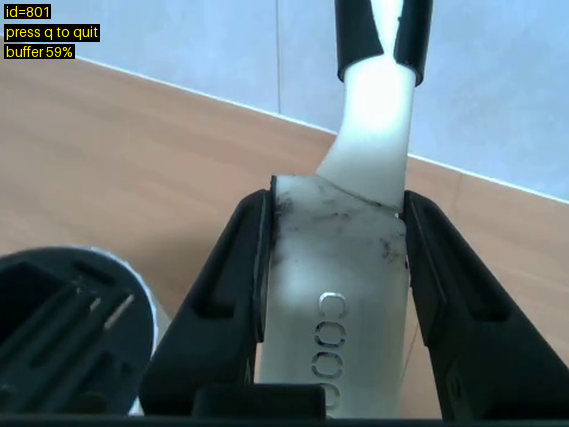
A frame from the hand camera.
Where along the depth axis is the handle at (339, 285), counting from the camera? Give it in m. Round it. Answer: ~0.11 metres
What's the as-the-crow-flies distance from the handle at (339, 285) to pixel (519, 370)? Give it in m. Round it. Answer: ~0.05 metres
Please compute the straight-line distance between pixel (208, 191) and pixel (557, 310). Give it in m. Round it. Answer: ~0.44 metres
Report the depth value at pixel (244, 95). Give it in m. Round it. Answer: ~0.64 metres
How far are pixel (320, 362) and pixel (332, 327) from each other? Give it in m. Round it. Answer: ~0.01 metres
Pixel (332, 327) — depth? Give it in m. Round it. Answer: ~0.11 metres
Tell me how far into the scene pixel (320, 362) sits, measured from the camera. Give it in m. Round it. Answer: ~0.11 metres
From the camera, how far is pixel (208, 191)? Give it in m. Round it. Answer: ~0.53 metres
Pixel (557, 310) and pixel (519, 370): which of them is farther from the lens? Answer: Pixel (557, 310)
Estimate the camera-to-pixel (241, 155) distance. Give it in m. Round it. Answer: ~0.58 metres
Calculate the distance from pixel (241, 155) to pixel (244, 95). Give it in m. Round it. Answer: ~0.12 metres
